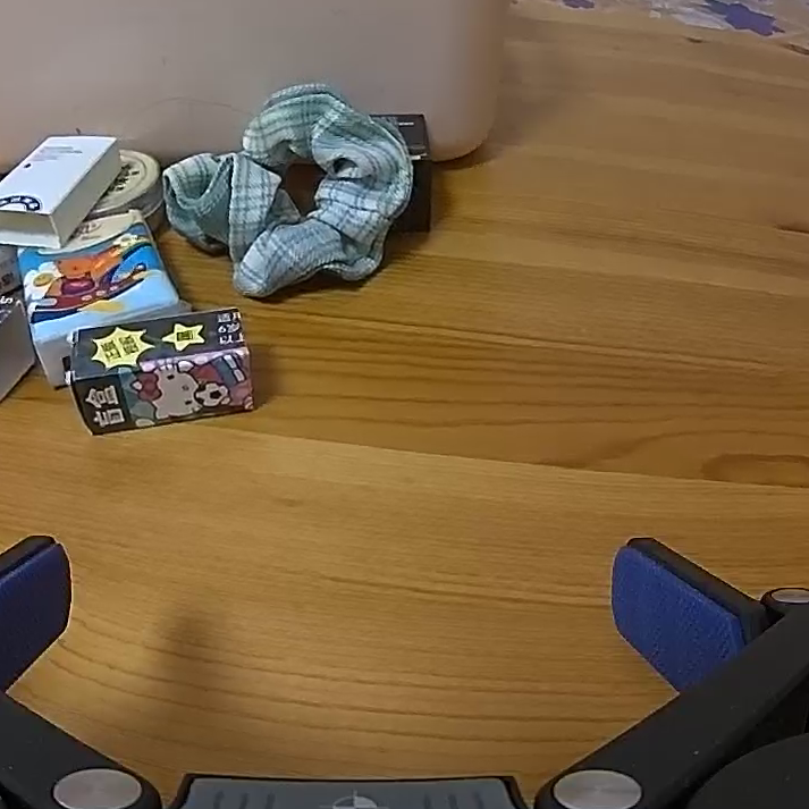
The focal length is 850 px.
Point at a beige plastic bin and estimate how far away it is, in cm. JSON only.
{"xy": [141, 0], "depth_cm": 29.2}
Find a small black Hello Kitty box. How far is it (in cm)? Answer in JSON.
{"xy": [166, 369], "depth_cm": 23.1}
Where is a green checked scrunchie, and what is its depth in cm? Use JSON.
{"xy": [222, 201], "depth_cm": 28.1}
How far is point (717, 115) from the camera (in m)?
0.41
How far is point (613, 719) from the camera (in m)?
0.17
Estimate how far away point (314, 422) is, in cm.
24.5
